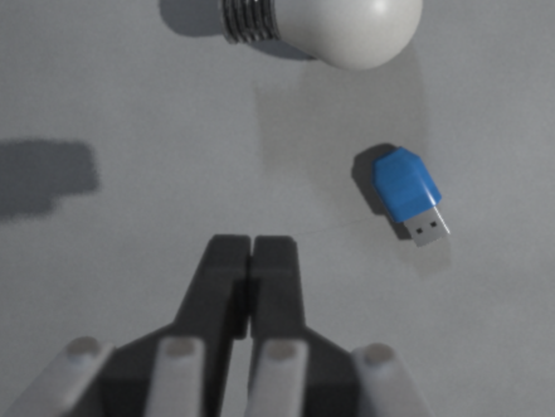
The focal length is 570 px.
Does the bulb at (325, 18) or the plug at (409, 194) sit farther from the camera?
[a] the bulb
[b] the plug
[b] the plug
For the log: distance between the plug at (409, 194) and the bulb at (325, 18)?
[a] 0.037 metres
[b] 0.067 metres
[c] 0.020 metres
[b] 0.067 metres
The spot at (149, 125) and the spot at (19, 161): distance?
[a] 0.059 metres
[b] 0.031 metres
[a] 0.059 metres
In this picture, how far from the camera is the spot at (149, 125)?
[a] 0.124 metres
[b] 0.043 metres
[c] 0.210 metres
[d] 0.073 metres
[c] 0.210 metres
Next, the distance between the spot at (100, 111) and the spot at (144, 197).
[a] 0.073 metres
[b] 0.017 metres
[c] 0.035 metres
[c] 0.035 metres
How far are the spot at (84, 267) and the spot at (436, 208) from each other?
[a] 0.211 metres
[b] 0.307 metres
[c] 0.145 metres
[c] 0.145 metres
